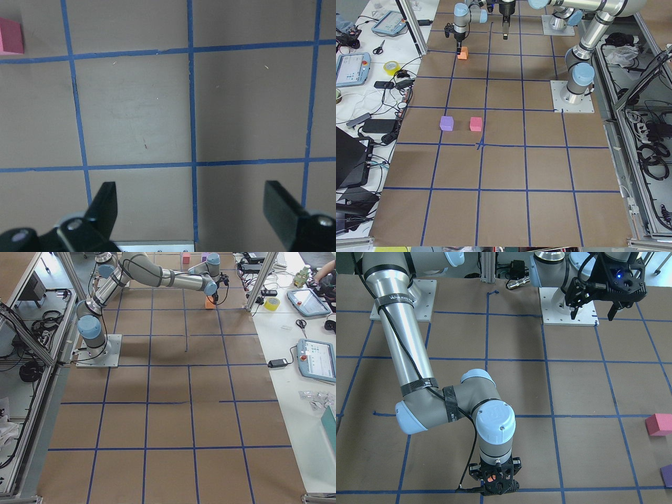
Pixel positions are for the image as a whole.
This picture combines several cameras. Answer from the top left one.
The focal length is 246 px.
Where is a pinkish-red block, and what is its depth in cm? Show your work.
Position in the image: (10, 36)
Edge pixels: (11, 20), (11, 54)
Size in the image = 54 − 20 = 34 px
Physical size ≈ 6.3 cm
Depth = focal length × physical size / size in the image = 246 × 6.3 / 34 = 45.6 cm
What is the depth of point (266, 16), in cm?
46.0
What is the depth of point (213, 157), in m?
0.529
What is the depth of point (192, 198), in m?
0.554
